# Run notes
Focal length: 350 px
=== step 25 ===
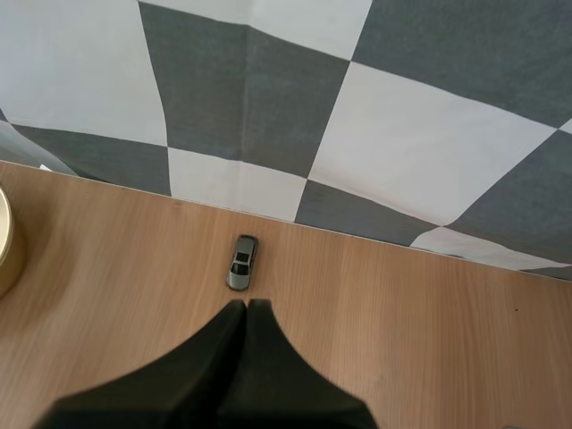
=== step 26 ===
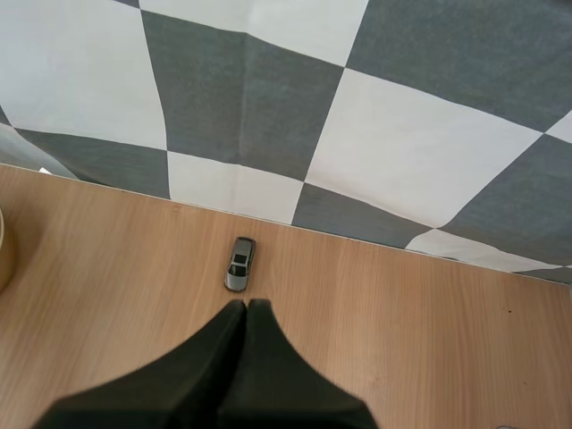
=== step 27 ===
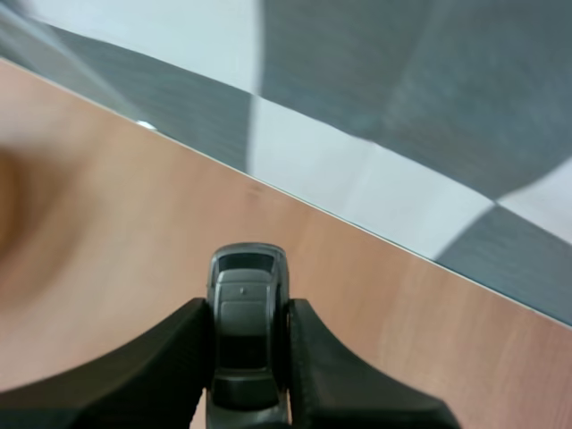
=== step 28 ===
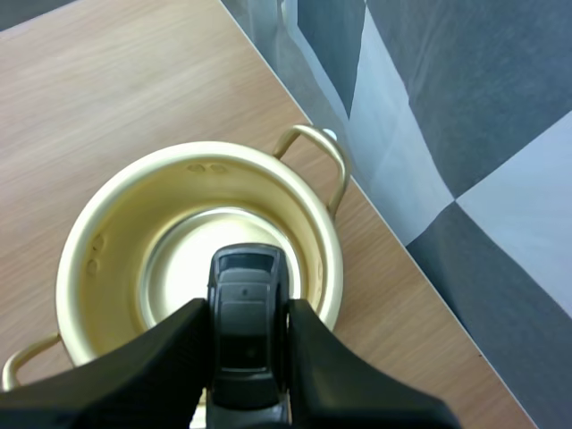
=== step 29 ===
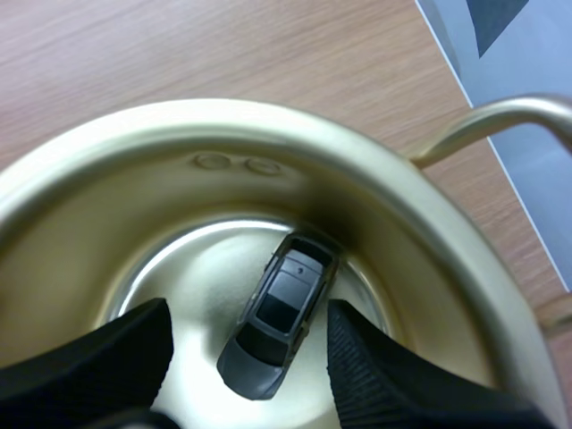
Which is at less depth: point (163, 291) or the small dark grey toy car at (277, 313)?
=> the small dark grey toy car at (277, 313)
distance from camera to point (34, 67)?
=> 5.6 inches
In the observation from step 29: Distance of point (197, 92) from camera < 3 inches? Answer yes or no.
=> no
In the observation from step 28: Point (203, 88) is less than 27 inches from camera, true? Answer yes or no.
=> yes
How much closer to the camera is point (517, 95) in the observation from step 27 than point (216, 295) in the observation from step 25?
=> 10.4 inches
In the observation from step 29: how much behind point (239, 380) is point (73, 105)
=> 1.0 inches
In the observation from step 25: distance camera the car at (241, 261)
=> 15.6 inches
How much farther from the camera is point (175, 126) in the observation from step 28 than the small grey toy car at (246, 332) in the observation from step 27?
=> 7.0 inches
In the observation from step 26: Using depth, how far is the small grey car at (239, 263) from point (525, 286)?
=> 15.3 inches
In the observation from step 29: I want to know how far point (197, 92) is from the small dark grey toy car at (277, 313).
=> 3.7 inches
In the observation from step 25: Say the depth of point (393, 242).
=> 17.9 inches
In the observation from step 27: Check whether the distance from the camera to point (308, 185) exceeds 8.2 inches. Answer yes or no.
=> yes
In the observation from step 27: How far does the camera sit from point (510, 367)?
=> 9.7 inches
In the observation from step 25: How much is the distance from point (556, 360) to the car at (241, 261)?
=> 16.2 inches
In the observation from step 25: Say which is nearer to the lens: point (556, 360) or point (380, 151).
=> point (380, 151)
